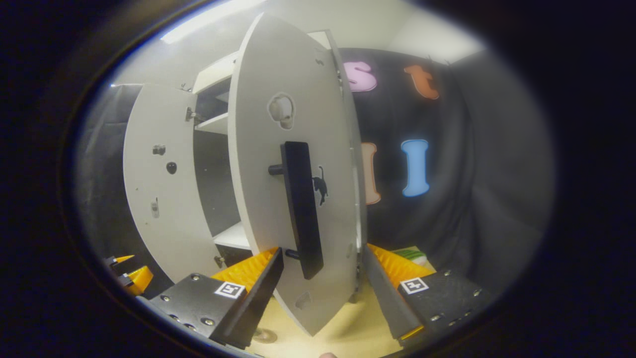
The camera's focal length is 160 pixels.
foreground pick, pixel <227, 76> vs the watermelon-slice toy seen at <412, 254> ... pixel <227, 76>
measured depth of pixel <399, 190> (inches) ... 26.2
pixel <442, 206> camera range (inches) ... 24.7
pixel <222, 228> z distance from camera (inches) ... 20.3
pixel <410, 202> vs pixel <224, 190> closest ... pixel <224, 190>
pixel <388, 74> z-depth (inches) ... 21.4
